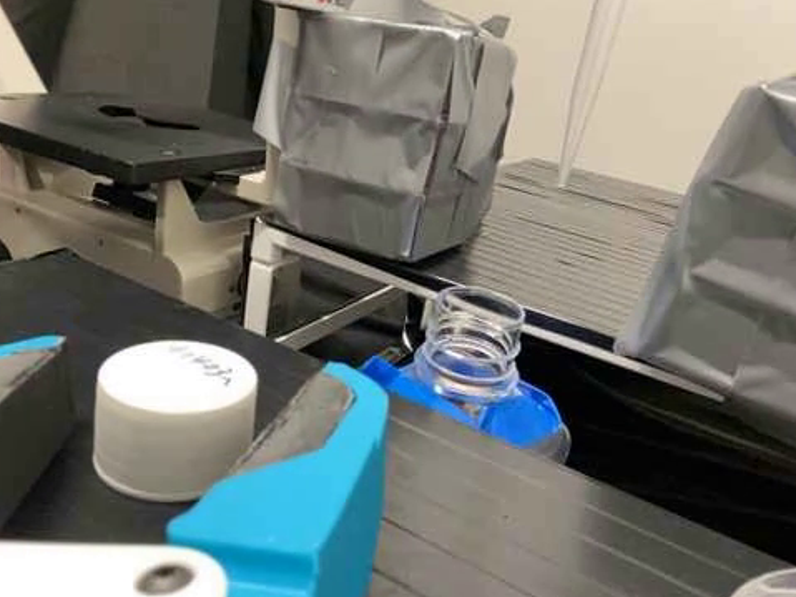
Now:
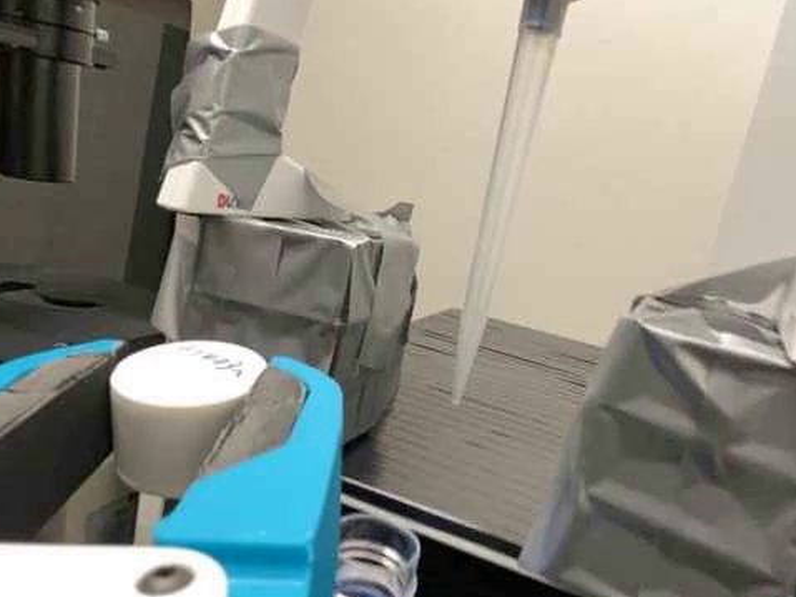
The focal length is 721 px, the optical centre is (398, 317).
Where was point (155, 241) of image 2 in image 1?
[233, 101]
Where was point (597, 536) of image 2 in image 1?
[697, 316]
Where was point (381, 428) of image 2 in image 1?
[472, 245]
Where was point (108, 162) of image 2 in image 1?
[186, 15]
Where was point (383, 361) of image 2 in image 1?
[477, 173]
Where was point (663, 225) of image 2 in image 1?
[773, 61]
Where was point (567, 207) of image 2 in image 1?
[667, 44]
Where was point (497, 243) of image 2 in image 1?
[614, 15]
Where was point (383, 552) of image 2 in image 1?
[484, 319]
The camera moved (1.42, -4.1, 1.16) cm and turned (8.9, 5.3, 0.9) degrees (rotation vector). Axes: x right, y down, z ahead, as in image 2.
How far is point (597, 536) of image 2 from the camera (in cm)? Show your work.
Same point in image 1: (697, 316)
Lens distortion: small
Corrected for the turn = (697, 316) rotated by (-8.9, -5.3, -0.9) degrees = (625, 423)
Disparity in y = 423 - 536 = -113 px
Pixels from centre = 423 - 317 = 106 px
Depth = (focal length · move down - pixels from centre · move ahead) / disparity = (721 · (-4.1) - 106 · 1.16) / (-113) = (-2956.1 - 122.96) / (-113) = -3079.06 / (-113) = 27.2 cm
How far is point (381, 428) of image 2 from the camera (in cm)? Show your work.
Same point in image 1: (472, 245)
Lens distortion: small
Corrected for the turn = (472, 245) rotated by (-8.9, -5.3, -0.9) degrees = (405, 357)
Disparity in y = 357 - 428 = -71 px
Pixels from centre = 357 - 317 = 40 px
Depth = (focal length · move down - pixels from centre · move ahead) / disparity = (721 · (-4.1) - 40 · 1.16) / (-71) = (-2956.1 - 46.4) / (-71) = -3002.5 / (-71) = 42.3 cm
